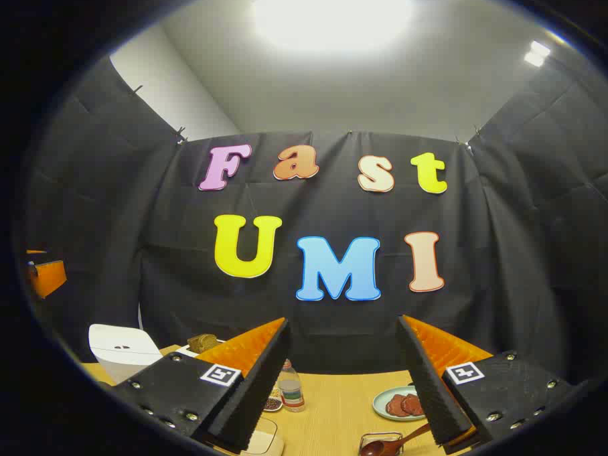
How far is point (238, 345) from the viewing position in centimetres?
10.2

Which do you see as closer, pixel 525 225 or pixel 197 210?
pixel 525 225

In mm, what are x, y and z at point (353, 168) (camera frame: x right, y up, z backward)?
(240, 342, -1025)

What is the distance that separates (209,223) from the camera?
38.42 inches

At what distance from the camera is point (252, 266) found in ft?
2.960

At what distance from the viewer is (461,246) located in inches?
30.99

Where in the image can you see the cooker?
(120, 349)

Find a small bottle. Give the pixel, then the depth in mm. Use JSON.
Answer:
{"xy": [291, 387], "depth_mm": 377}

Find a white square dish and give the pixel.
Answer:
[264, 443]

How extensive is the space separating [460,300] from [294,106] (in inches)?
123.84

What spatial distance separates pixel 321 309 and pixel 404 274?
0.384 m

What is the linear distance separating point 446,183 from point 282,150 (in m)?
0.901

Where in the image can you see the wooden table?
(334,414)

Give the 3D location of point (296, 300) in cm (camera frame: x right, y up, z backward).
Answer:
(-4.0, -33.5, -84.0)

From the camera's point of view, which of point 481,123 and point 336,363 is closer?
point 336,363

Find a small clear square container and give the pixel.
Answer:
(384,437)

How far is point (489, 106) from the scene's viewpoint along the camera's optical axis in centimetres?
130.2

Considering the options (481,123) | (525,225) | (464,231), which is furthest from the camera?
(481,123)

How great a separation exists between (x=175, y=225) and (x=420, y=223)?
121.2 cm

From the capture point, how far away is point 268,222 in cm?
95.5

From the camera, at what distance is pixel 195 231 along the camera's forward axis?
96.8 centimetres

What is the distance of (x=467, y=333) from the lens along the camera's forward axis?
618mm
